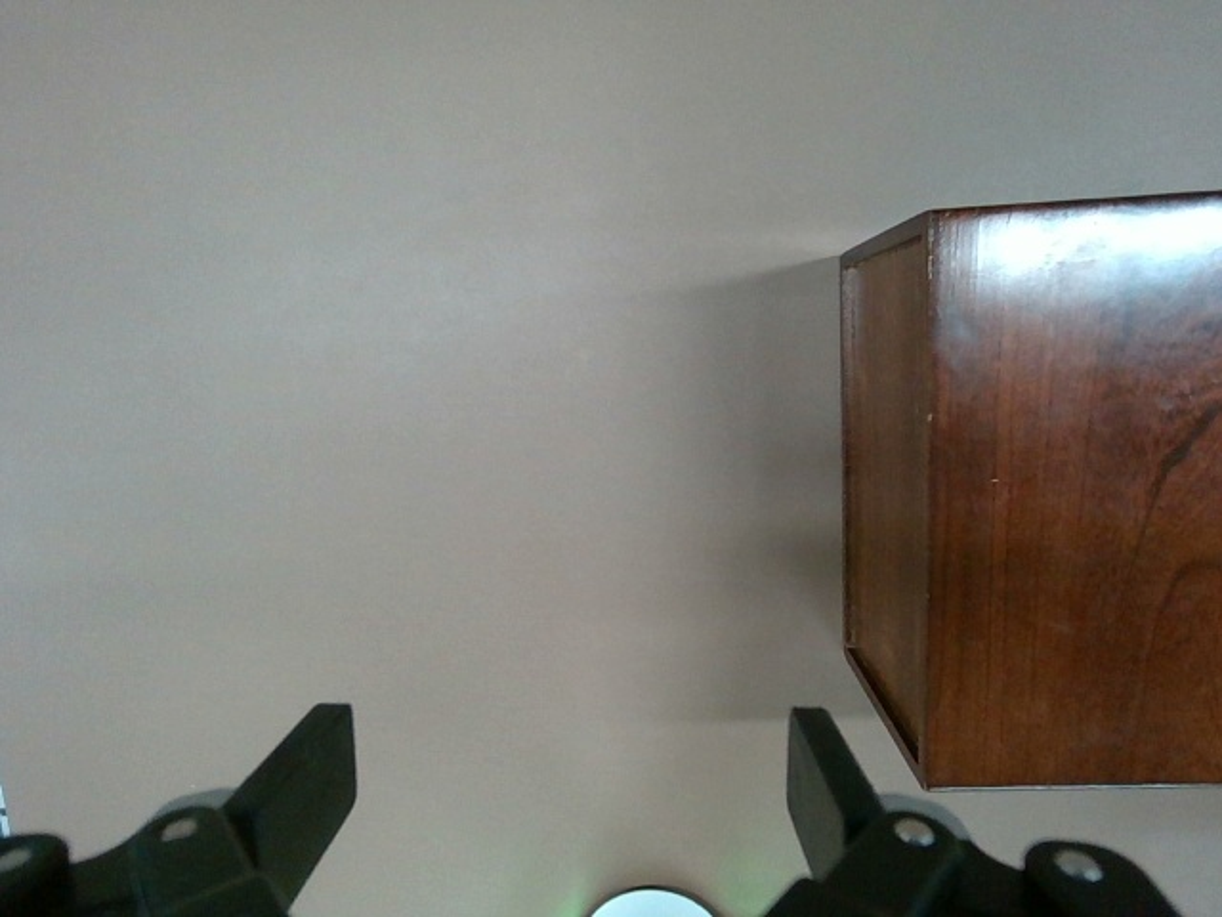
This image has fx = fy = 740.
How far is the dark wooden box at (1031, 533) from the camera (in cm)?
43.3
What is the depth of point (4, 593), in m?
0.703
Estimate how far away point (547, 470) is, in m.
0.652
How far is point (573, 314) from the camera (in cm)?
63.0
